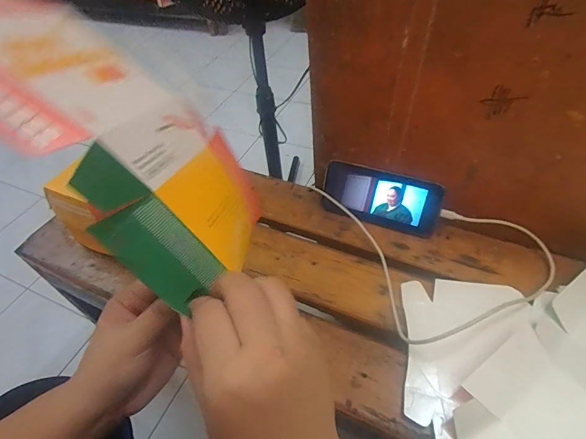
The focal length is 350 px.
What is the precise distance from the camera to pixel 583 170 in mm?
382

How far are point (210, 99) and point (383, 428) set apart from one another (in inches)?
62.46

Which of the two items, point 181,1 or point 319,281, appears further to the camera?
point 181,1

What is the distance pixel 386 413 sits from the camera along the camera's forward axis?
35.9 cm

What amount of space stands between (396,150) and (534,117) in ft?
0.502

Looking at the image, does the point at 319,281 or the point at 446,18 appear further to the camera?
the point at 319,281

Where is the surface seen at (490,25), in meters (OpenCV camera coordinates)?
(0.186, -0.183, 0.332)

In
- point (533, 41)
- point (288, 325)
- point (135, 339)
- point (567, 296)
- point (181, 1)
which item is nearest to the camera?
point (288, 325)

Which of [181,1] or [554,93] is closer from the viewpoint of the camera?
[554,93]

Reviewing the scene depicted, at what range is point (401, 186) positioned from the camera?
49.8 centimetres

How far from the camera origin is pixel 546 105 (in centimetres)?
36.1

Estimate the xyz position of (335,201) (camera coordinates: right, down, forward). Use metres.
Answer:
(0.065, -0.028, 0.539)

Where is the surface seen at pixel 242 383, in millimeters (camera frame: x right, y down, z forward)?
(-25, 82, 177)

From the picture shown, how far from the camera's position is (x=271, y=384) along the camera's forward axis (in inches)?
7.12

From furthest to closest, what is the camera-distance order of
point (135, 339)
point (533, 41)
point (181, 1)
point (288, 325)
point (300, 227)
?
point (181, 1)
point (300, 227)
point (533, 41)
point (135, 339)
point (288, 325)

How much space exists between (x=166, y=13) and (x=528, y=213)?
2.506 meters

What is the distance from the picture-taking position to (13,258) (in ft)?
3.830

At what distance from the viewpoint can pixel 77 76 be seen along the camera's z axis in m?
0.233

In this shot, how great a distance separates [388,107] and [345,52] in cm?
8.3

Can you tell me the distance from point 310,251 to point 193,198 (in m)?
0.267

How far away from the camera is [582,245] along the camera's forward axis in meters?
0.442

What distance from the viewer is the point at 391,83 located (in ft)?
1.353
